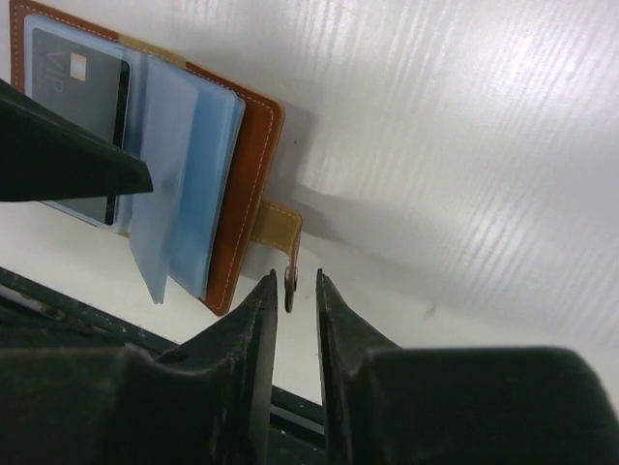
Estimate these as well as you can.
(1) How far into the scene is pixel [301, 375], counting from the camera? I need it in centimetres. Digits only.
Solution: 22.1
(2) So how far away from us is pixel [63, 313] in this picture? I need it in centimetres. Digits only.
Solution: 26.0
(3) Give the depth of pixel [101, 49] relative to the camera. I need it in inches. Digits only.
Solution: 6.7
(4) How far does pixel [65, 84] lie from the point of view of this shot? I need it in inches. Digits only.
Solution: 7.1
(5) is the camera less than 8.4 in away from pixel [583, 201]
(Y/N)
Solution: Y
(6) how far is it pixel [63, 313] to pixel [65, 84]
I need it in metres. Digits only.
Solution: 0.158
